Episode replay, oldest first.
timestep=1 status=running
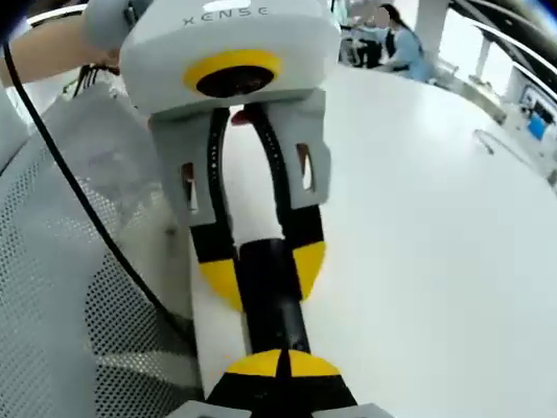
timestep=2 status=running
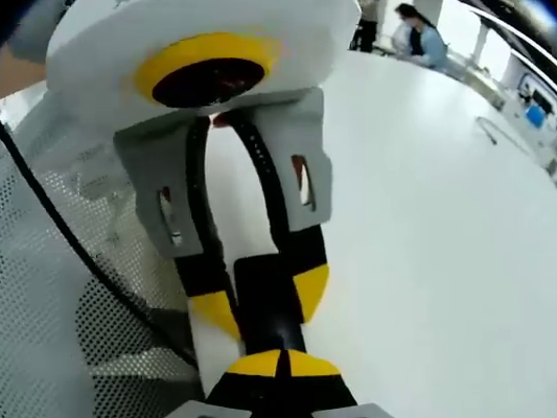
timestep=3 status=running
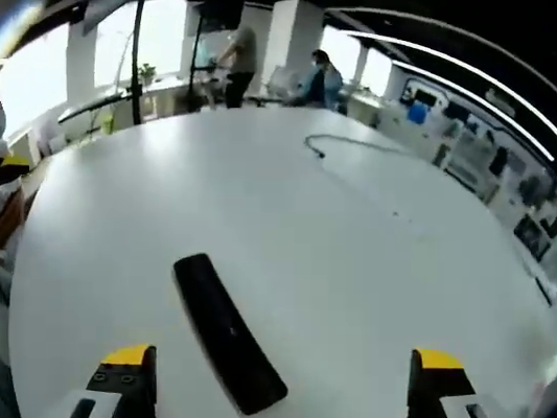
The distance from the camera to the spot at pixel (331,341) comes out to 0.162m.
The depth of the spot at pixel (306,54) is 3.237m.
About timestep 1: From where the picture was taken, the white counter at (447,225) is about 0.189m away.
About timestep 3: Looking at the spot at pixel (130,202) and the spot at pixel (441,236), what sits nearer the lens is the spot at pixel (130,202).
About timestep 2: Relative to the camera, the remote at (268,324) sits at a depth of 0.115m.
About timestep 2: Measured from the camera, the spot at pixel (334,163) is 0.218m away.
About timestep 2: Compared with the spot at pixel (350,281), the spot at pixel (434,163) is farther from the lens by 0.084m.
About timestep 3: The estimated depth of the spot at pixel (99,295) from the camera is 0.153m.
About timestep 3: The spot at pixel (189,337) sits 0.147m from the camera.
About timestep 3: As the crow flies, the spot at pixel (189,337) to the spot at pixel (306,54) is 4.271m.
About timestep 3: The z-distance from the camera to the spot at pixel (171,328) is 0.149m.
